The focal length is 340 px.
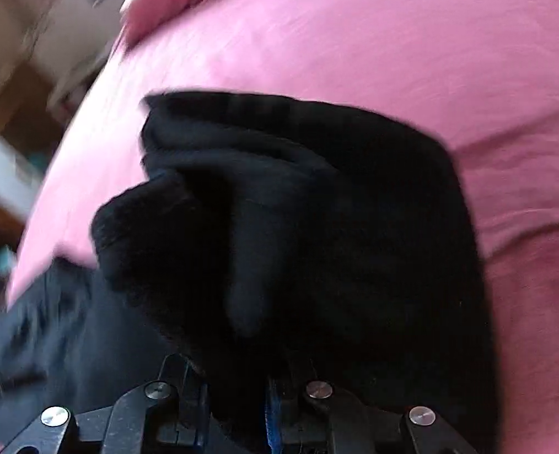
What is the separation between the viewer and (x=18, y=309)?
13.56 inches

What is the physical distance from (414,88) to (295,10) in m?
0.343

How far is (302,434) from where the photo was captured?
6.9cm

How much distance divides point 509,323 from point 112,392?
0.279 m

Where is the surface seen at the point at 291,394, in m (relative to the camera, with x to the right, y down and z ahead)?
(0.004, 0.042, 0.079)

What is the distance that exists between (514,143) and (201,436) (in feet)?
0.915

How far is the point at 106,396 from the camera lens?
0.219 m

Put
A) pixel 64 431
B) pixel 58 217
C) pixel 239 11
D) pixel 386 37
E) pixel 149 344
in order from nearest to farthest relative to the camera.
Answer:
pixel 64 431 → pixel 149 344 → pixel 386 37 → pixel 58 217 → pixel 239 11

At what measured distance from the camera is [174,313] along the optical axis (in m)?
0.085

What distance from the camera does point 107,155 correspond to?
0.493 metres

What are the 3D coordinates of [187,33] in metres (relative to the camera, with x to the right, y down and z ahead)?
(-0.208, -0.469, 0.712)

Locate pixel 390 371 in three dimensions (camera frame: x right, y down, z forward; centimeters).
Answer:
(5.6, 6.9, 15.2)

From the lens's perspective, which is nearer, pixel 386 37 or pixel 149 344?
pixel 149 344

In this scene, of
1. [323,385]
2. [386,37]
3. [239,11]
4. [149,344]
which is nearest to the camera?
[323,385]

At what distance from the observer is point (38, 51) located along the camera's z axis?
60.09 inches

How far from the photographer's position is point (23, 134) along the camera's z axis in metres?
1.912

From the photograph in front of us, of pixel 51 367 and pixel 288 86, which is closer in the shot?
pixel 51 367

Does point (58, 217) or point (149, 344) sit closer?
point (149, 344)

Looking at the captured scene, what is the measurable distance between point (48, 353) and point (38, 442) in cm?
31.3

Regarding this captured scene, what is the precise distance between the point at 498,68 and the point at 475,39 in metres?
0.063

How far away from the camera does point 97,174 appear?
46.7 centimetres

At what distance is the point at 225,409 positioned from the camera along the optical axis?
0.089 m

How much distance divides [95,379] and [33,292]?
196mm
